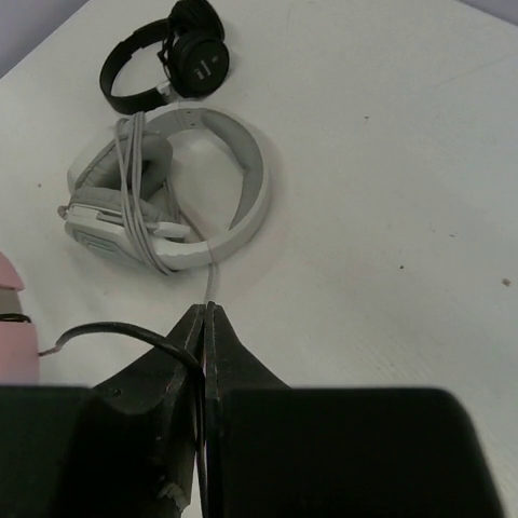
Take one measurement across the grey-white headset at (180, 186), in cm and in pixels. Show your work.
Actual size ~ 19.3 cm
Edge pixels: (65, 219), (266, 163)
Apparent size = sqrt((266 - 65)**2 + (219 - 163)**2) = 209 px
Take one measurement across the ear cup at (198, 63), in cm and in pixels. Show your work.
Actual size ~ 7.2 cm
Edge pixels: (168, 63), (229, 63)
Apparent size = 229 - 168 = 61 px
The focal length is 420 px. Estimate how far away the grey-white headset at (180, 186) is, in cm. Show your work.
Depth = focal length * actual size / apparent size = 420 * 19.3 / 209 = 38.8 cm
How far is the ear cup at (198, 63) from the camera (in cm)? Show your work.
Depth = focal length * actual size / apparent size = 420 * 7.2 / 61 = 49.6 cm
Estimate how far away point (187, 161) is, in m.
0.488
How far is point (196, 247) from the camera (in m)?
0.379
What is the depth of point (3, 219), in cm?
55.1
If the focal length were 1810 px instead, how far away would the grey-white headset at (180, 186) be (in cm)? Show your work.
Depth = focal length * actual size / apparent size = 1810 * 19.3 / 209 = 167.1 cm
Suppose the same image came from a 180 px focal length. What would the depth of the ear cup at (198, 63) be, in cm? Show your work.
Depth = focal length * actual size / apparent size = 180 * 7.2 / 61 = 21.2 cm
